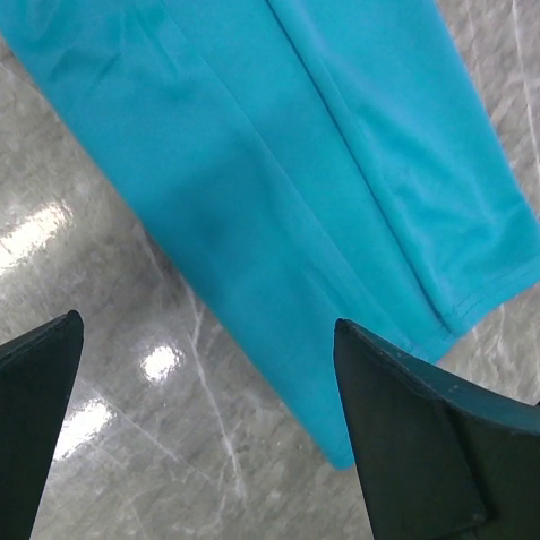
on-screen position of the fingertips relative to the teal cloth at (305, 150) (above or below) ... below
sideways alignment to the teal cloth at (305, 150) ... right: 5.4 cm
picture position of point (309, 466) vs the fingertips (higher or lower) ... lower
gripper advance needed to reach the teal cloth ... 15.1 cm
